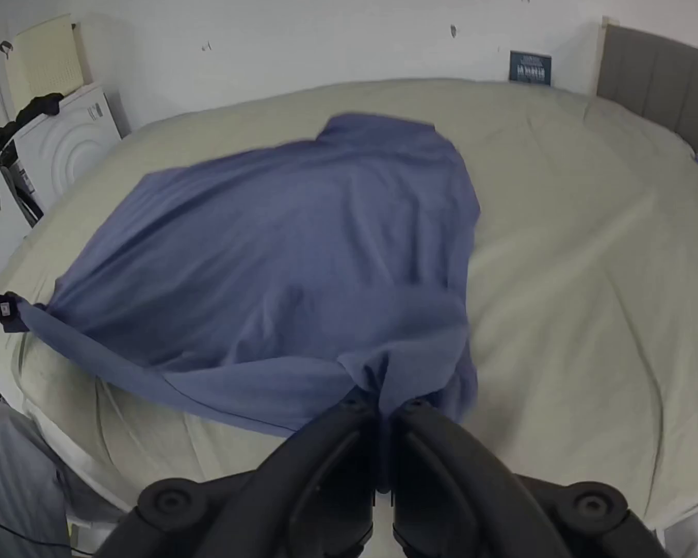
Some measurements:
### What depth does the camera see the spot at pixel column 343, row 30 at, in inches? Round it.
Approximately 31 inches.

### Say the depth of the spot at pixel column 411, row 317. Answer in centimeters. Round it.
Approximately 21 centimeters.

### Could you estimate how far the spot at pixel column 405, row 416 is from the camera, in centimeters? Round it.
8 centimeters.

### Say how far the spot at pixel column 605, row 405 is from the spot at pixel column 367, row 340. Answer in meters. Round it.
Around 0.19 meters, point to point.

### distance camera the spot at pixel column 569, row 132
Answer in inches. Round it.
Close to 17 inches.

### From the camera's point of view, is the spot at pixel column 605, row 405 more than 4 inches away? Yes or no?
yes

